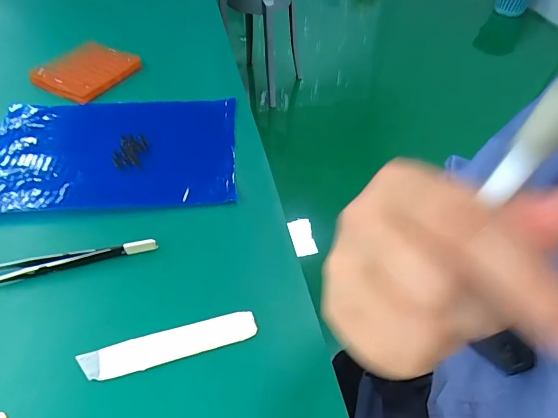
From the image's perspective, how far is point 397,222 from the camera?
118mm

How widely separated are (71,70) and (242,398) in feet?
1.283

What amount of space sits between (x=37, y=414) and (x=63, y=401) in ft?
0.044

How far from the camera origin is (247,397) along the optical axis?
21.8 centimetres

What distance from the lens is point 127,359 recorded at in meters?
0.231

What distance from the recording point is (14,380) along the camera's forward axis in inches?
8.88

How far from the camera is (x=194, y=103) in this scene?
1.285 feet

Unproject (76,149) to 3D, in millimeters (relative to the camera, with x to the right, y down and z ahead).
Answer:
(-180, -55, 335)

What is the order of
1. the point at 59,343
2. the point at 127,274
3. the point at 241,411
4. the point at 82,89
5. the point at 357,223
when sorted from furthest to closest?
the point at 82,89 → the point at 127,274 → the point at 59,343 → the point at 241,411 → the point at 357,223

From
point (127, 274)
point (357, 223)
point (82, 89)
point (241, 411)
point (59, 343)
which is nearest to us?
point (357, 223)

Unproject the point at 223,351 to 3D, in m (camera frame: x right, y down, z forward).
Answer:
(-0.034, 0.088, 0.234)

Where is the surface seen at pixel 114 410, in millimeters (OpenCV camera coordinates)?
(-90, 111, 216)

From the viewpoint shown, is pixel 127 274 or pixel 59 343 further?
pixel 127 274

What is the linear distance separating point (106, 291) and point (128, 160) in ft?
0.437

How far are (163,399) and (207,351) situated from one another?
0.033 meters

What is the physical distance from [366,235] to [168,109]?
31.7 centimetres

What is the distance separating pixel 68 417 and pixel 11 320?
0.252 feet

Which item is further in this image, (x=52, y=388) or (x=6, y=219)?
(x=6, y=219)

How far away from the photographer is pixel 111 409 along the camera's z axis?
0.216m

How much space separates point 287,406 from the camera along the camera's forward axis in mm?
215

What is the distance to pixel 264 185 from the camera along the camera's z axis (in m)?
0.318

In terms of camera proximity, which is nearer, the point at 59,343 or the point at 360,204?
the point at 360,204

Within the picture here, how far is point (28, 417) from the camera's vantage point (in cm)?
21.5
